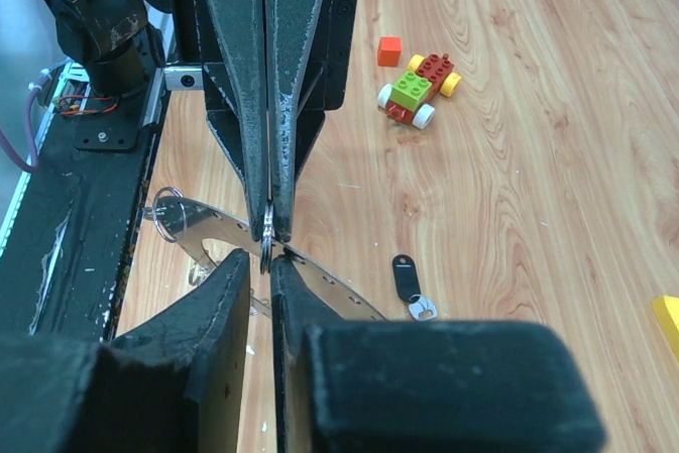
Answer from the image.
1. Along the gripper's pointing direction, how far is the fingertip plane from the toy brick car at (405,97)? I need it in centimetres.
About 31.1 centimetres.
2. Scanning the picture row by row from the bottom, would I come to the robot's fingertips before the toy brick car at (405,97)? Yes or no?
Yes.
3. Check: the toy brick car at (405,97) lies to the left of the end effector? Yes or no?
No.
